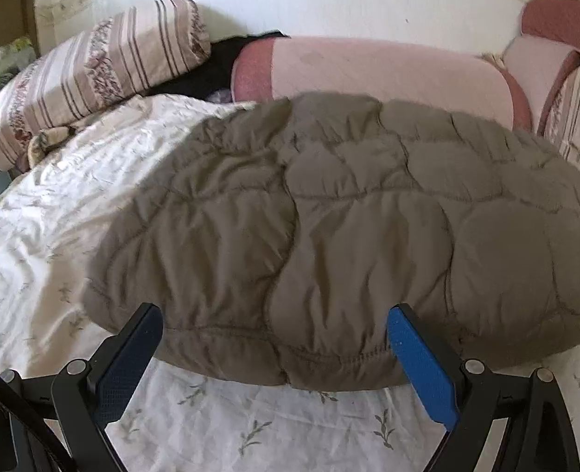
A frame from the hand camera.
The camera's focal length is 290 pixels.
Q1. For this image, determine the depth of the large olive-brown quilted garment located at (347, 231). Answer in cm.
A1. 15.9

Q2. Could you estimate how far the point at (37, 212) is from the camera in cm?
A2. 32.2

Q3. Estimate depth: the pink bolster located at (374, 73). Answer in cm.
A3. 54.0

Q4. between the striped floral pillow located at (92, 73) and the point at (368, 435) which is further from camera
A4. striped floral pillow located at (92, 73)

